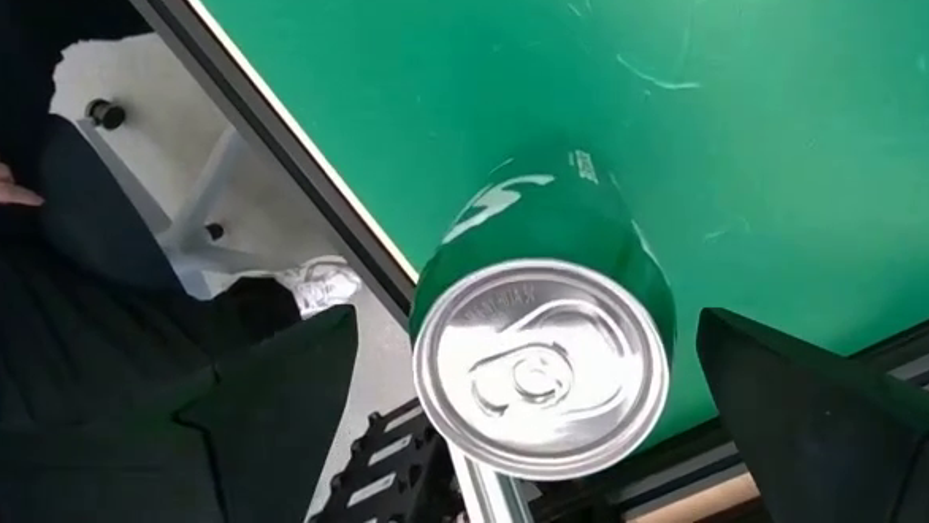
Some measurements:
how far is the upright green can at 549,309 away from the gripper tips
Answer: 7 mm
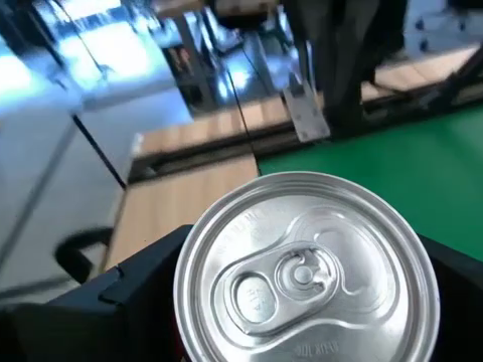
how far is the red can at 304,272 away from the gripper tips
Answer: 33 mm
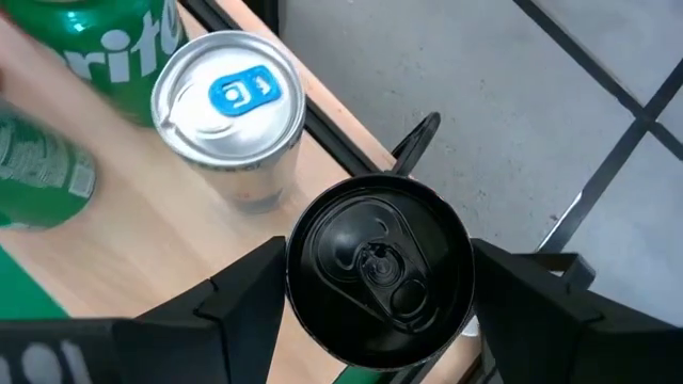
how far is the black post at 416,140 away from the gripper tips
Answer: 198 mm
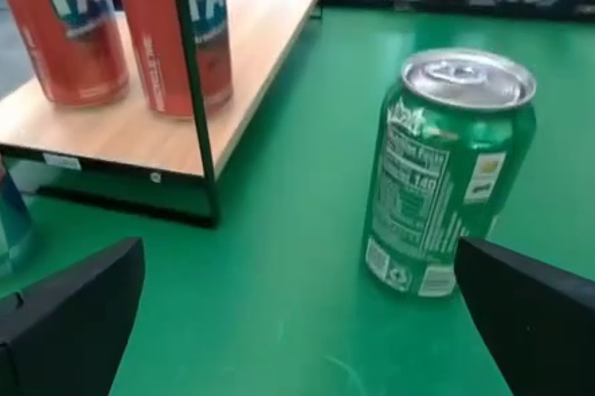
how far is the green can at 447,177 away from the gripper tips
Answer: 103 mm
